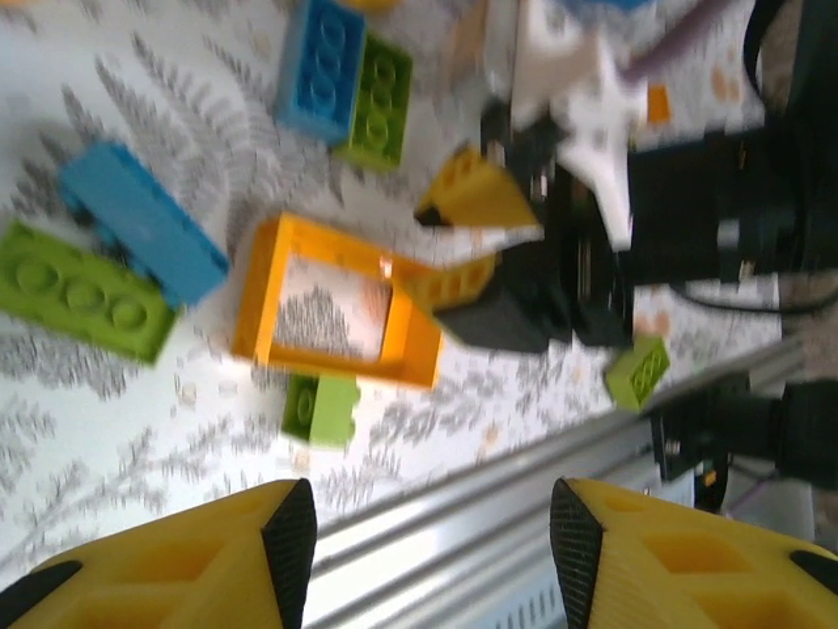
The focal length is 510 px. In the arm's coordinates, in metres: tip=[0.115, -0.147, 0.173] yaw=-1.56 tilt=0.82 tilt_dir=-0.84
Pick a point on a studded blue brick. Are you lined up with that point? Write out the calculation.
Studded blue brick: at (327, 33)
Going straight down, the gripper lands at: (195, 412)
Gap right in the picture ≈ 0.053 m
Gap up in the picture ≈ 0.178 m
Picture right, in the arm's axes = (cos(yaw), sin(yaw)) = (cos(-1.56), sin(-1.56)) = (0.011, -1.000)
Picture up, in the arm's axes = (-sin(yaw), cos(yaw)) = (1.000, 0.011)
Move = gap right × picture right + gap up × picture up = 0.053 × (0.011, -1.000) + 0.178 × (1.000, 0.011) = (0.179, -0.051) m
New position = tip + move = (0.115, -0.147) + (0.179, -0.051) = (0.294, -0.198) m
Distance to move = √(0.179² + (-0.051)²) = 0.186 m
Lined up (within 0.02 m)? 0.186 ≥ 0.02, so no
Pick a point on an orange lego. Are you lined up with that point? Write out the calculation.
Orange lego: at (406, 361)
Going straight down, the gripper lands at: (195, 412)
Gap right in the picture ≈ 0.111 m
Gap up in the picture ≈ 0.019 m
Picture right, in the arm's axes = (cos(yaw), sin(yaw)) = (cos(-1.56), sin(-1.56)) = (0.011, -1.000)
Picture up, in the arm's axes = (-sin(yaw), cos(yaw)) = (1.000, 0.011)
Move = gap right × picture right + gap up × picture up = 0.111 × (0.011, -1.000) + 0.019 × (1.000, 0.011) = (0.020, -0.111) m
New position = tip + move = (0.115, -0.147) + (0.020, -0.111) = (0.135, -0.258) m
Distance to move = √(0.020² + (-0.111)²) = 0.113 m
Lined up (within 0.02 m)? 0.113 ≥ 0.02, so no
